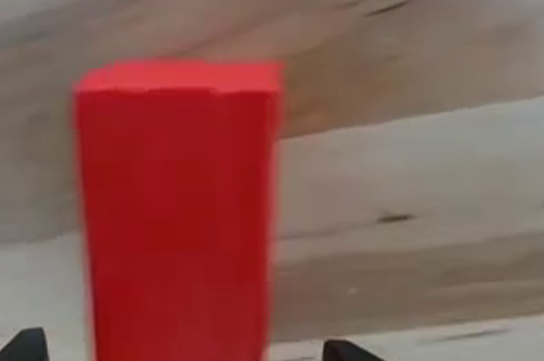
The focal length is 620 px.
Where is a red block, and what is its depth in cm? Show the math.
Location: (179, 244)
Endpoints: (86, 244), (270, 249)
Apparent span = √((270 - 86)² + (249 - 244)²) = 184 px
Actual span ≈ 2.9 cm
Depth = focal length × actual span / apparent span = 620 × 2.9 / 184 = 9.8 cm
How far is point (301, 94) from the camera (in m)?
0.11
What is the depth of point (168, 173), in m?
0.09
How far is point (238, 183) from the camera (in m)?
0.09
